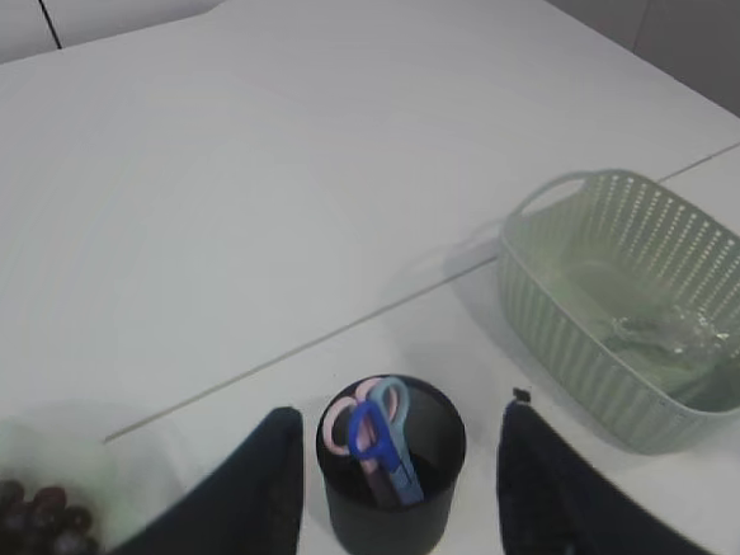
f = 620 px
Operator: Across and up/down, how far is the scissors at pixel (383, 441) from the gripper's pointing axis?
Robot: 0.7 centimeters left and 13.4 centimeters down
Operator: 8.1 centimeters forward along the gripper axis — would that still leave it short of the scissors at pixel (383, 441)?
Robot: yes
